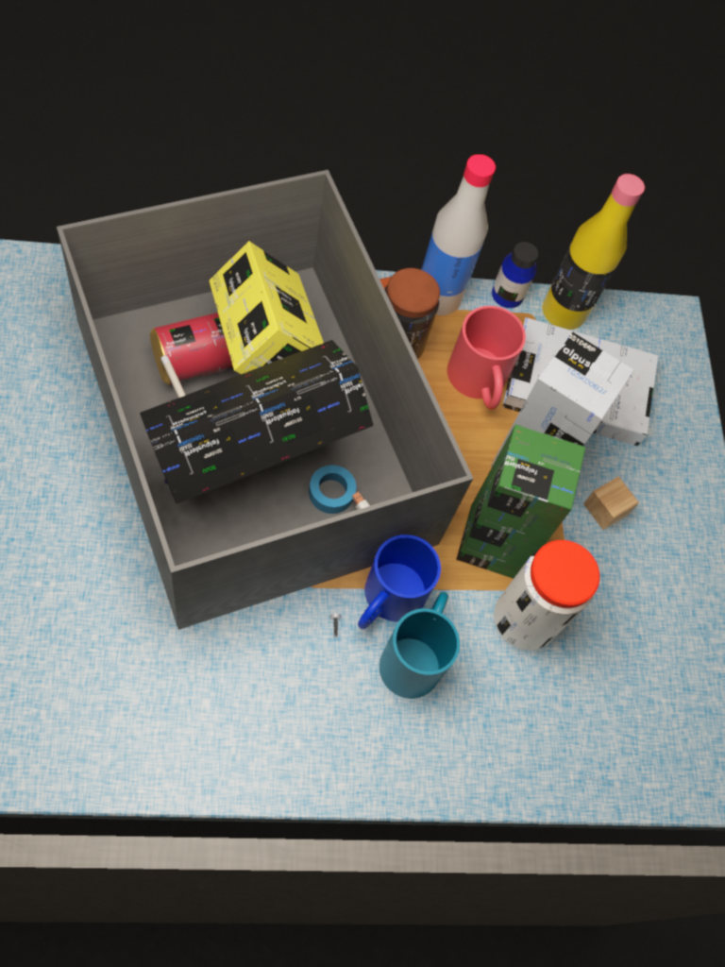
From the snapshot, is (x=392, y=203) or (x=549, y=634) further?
(x=392, y=203)

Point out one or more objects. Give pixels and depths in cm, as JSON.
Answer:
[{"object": "mug", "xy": [401, 574], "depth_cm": 109.5}, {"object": "box", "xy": [257, 419], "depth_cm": 94.4}]

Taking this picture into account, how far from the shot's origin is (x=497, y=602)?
42.53 inches

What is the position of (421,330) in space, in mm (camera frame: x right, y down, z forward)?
(68, -176, 1150)

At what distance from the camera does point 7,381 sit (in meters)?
1.140

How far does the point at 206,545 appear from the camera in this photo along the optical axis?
1.082m

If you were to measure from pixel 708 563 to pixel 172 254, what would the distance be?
0.707 m

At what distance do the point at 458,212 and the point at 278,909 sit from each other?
0.814 m

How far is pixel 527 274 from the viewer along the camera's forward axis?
4.000ft

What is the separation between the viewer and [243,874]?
713 millimetres

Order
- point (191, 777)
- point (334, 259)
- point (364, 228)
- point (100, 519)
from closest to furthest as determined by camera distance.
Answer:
point (191, 777) → point (100, 519) → point (334, 259) → point (364, 228)

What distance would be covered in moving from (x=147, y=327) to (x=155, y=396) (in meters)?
0.095

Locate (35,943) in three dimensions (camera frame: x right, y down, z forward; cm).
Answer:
(-47.6, 67.0, 145.9)

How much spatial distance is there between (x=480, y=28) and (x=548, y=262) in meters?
0.700

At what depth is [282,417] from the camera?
952 millimetres

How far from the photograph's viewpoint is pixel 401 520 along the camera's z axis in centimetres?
100.0

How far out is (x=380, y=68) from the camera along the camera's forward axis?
7.610 ft

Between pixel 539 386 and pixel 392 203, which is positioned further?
pixel 392 203
